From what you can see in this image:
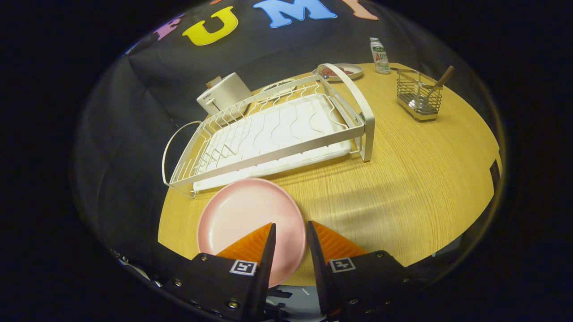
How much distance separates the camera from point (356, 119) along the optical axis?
16.0 cm

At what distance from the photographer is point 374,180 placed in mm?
171

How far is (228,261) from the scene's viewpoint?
0.063 meters

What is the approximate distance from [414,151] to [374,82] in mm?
362

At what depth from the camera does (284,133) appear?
0.308 meters

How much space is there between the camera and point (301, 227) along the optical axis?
0.521 ft

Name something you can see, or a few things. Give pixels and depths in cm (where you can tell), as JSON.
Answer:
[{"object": "basket", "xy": [418, 95]}, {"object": "pink plate", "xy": [243, 219], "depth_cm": 21.1}, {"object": "leaning spoon", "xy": [444, 77]}, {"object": "desk", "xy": [403, 188], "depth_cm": 14.4}]

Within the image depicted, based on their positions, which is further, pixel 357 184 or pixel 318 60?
pixel 318 60

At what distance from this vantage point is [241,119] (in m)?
0.403

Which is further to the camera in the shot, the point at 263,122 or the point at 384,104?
the point at 263,122

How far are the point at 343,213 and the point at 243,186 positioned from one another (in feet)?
0.537

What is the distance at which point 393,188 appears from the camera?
0.151m

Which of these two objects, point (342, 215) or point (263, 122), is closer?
point (342, 215)

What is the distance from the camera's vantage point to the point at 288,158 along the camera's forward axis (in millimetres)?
242

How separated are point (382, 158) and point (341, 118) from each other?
0.138 m

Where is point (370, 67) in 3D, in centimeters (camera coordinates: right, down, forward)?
(37.7, -53.5, 45.2)

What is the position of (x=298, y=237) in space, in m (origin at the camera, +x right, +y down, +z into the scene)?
(0.010, 0.098, 0.160)

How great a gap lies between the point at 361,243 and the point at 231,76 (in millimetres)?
635
